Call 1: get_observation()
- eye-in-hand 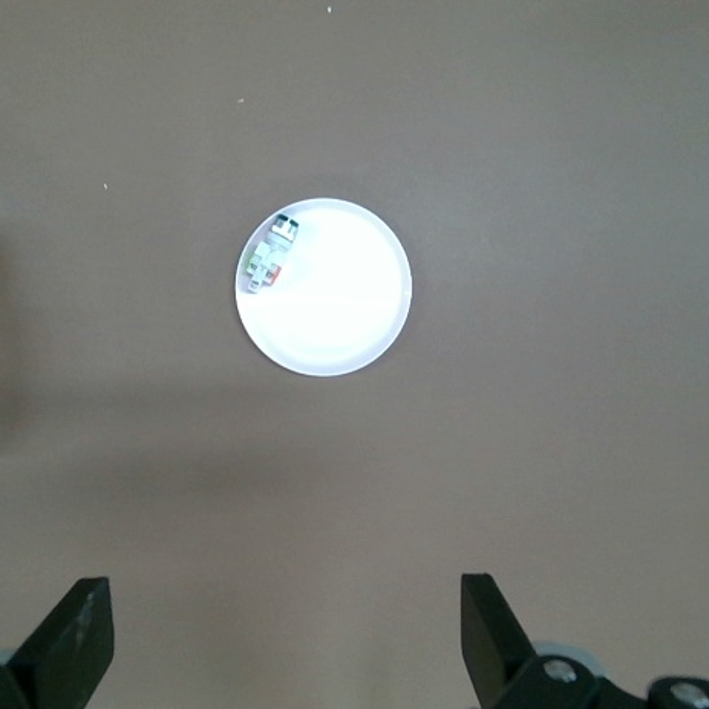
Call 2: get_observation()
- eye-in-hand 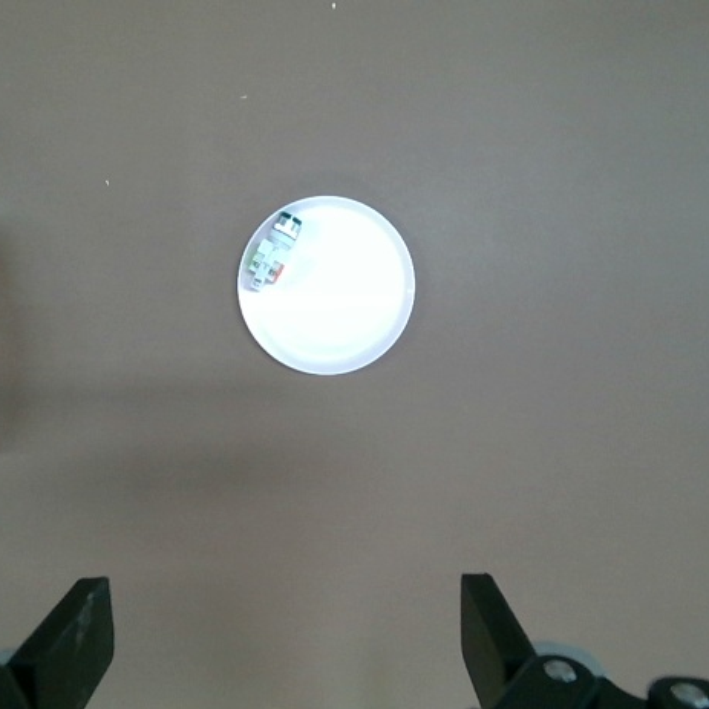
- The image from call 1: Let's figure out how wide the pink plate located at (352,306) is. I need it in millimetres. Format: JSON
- {"answer_mm": 185}
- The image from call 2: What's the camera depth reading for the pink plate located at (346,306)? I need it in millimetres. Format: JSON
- {"answer_mm": 633}
